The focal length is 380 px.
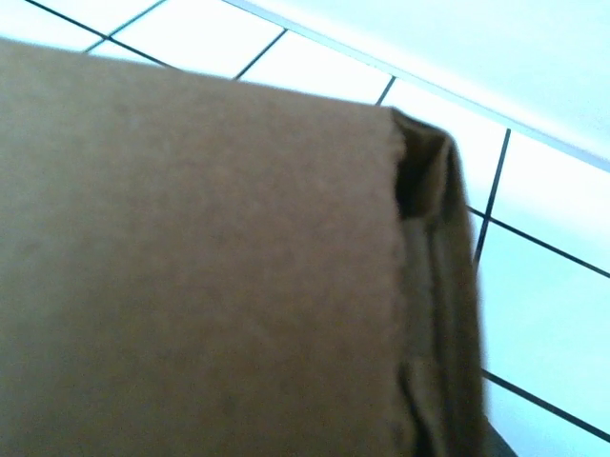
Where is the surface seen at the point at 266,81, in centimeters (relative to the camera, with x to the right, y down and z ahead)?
(-2.8, -11.2, 27.8)

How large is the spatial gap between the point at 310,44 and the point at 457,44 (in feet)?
0.390

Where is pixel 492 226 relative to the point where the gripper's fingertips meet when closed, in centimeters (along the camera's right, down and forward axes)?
(11.9, -3.8, 14.8)

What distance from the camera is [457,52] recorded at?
305 mm

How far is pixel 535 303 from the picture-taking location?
21.7 centimetres

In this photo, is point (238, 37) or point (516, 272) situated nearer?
point (516, 272)

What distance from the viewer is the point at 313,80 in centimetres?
28.7

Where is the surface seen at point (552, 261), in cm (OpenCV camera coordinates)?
(15.6, 1.8, 23.4)

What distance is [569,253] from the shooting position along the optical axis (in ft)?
0.786

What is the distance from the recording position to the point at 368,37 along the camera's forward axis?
0.322m

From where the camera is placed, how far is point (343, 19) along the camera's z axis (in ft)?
1.058

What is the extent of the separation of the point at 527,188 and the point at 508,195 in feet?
0.064

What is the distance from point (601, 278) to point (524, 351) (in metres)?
0.084

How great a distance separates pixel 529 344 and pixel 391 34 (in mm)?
259

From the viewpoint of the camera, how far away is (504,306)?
213 mm

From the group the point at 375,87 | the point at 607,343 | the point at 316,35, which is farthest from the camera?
the point at 316,35

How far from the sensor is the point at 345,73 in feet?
0.974

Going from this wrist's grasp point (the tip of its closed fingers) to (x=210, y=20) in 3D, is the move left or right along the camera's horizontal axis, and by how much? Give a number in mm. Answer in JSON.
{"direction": "left", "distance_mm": 80}

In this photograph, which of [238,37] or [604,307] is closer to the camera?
[604,307]

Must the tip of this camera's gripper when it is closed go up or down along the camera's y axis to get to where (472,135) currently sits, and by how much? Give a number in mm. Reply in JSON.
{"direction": "up", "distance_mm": 108}

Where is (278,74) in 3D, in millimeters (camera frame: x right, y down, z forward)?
(-20, -119, 284)

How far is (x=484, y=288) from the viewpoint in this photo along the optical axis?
0.217 meters

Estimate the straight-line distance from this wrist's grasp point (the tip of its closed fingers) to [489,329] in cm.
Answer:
14.9

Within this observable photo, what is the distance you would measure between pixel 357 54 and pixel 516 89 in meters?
0.133

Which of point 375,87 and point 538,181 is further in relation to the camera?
point 375,87

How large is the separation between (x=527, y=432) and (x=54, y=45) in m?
0.374

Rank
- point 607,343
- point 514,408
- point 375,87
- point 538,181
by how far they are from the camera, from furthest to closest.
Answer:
point 375,87, point 538,181, point 607,343, point 514,408
